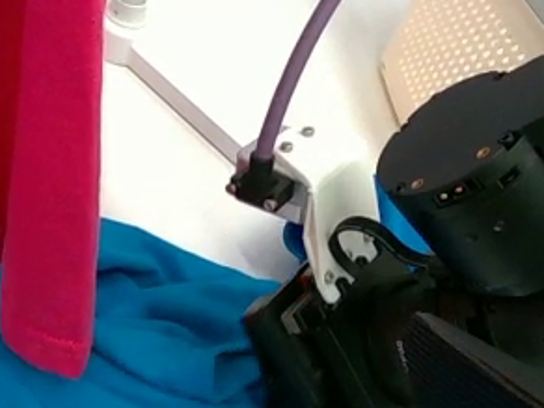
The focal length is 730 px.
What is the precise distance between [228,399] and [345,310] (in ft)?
0.277

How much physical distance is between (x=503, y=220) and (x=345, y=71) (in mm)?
502

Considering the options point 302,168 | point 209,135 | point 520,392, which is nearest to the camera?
point 520,392

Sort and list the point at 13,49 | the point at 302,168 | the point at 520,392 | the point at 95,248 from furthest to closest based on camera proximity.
the point at 302,168
the point at 95,248
the point at 13,49
the point at 520,392

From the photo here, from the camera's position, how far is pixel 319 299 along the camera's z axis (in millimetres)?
297

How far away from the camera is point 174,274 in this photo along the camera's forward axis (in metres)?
0.438

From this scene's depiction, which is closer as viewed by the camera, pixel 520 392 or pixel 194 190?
pixel 520 392

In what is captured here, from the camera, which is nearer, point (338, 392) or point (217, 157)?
point (338, 392)

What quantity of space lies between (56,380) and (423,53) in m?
0.449

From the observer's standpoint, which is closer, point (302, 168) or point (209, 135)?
point (302, 168)

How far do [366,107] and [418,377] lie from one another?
54.5 cm

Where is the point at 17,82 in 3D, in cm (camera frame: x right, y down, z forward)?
(-8.9, -4.2, 24.8)

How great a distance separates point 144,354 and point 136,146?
22.1 cm

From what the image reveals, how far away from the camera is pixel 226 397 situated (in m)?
0.341

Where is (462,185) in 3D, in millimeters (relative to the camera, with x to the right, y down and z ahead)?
(55, -5, 218)

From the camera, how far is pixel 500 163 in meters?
0.213

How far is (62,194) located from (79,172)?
0.012 meters

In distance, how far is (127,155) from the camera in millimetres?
516

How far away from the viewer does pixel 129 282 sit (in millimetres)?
409

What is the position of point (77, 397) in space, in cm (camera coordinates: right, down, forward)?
(-8.7, 8.6, 31.4)

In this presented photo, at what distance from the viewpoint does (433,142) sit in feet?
0.777

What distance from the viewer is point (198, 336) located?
1.246 ft

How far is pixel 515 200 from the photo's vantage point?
219 millimetres
